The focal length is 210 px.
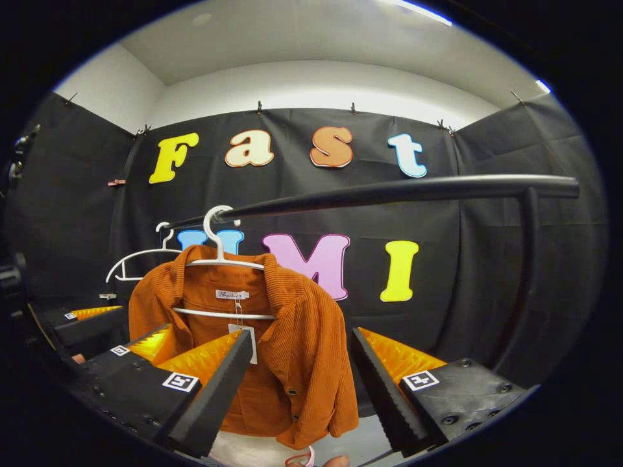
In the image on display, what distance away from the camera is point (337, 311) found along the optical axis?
32.2 centimetres

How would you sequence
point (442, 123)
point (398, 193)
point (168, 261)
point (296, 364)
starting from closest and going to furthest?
point (398, 193) < point (296, 364) < point (168, 261) < point (442, 123)

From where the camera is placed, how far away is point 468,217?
2.730 feet

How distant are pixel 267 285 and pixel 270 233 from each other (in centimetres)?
55.9

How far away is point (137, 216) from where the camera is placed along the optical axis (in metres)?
0.773

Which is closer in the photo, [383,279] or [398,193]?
[398,193]

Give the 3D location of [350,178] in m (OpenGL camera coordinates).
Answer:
(0.174, 0.278, -0.890)

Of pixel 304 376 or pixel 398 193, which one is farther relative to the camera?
pixel 304 376

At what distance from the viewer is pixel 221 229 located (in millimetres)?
817

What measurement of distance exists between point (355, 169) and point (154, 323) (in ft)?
3.111

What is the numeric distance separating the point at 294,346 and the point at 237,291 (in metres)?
0.142

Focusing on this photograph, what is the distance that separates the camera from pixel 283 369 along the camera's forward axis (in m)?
0.285

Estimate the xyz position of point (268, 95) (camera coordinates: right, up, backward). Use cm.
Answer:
(-25.6, 99.2, -101.8)

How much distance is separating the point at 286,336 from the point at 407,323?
776 millimetres

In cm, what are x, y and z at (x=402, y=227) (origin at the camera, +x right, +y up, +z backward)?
(40.2, 3.3, -86.2)

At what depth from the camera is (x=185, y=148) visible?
838 millimetres

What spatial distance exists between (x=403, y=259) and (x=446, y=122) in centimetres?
120.9

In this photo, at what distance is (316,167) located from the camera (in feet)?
2.912

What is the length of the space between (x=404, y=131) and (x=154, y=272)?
128.8 centimetres

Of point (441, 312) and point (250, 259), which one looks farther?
point (441, 312)

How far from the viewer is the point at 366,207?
869mm

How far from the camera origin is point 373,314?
31.69 inches

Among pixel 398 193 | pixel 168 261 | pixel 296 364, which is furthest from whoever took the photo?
pixel 168 261
